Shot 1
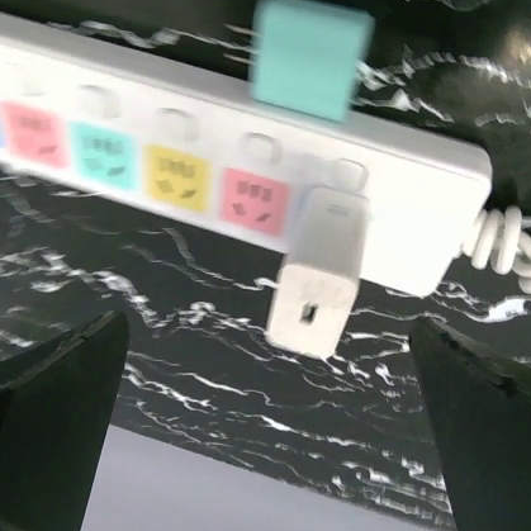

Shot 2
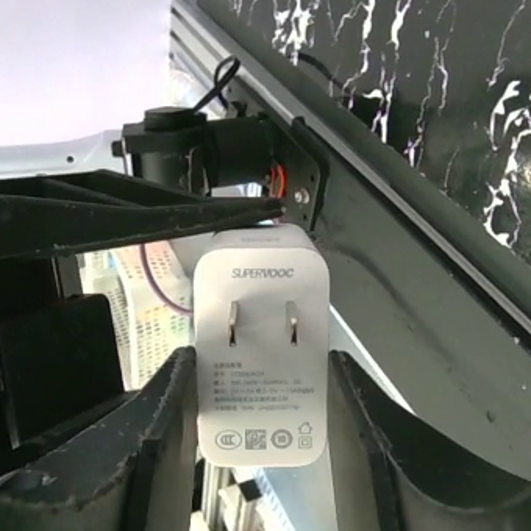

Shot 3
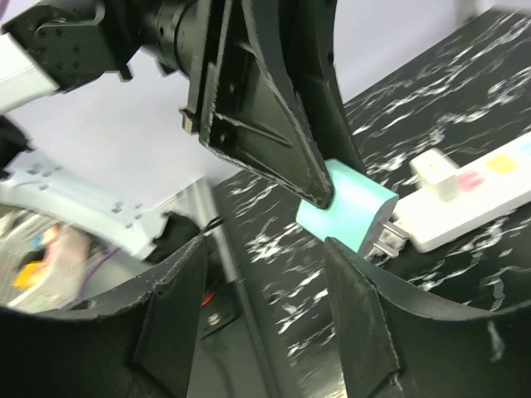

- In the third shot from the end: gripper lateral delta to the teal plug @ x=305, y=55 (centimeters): right: 1.4
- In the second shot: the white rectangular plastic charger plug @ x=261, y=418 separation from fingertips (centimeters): 1.5
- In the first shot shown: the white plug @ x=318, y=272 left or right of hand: right
